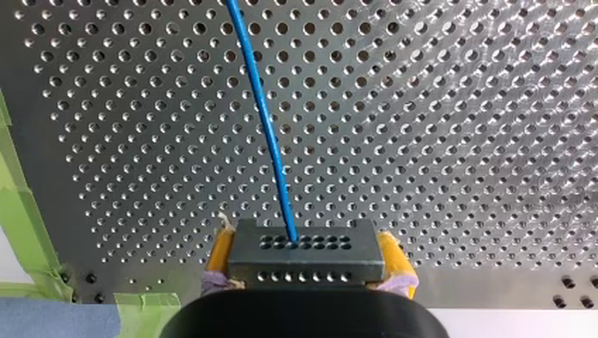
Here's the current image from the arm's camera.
Operator: What's the distance to pixel [334, 192] from the camera position? Reply in plain English.
Robot: It's 375mm away.
Operator: Compare pixel [538, 131] with pixel [99, 204]: which one is closer to the camera? Reply in plain English.
Robot: Closer: pixel [538, 131]
Operator: Quick one: depth of pixel [137, 190]? Reply in plain English.
Robot: Looks like 382mm.
Operator: So how far away from us is pixel [536, 131] in this picture? Reply in plain English.
Robot: The depth is 341mm.
Operator: Camera-to-pixel [528, 197] range? Reply in plain English.
Robot: Close to 375mm.
Operator: Need depth of pixel [509, 169] from the camera. Reply in plain English.
Robot: About 360mm from the camera.
